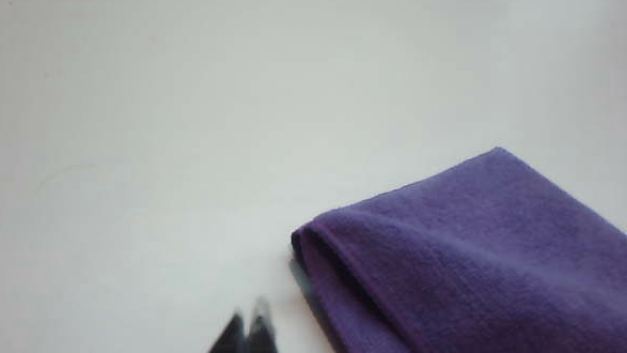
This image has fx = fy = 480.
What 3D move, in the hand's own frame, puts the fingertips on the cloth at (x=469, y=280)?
7.8 cm to the right, 6.3 cm down, 7.8 cm forward

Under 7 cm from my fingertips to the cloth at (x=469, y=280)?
nope

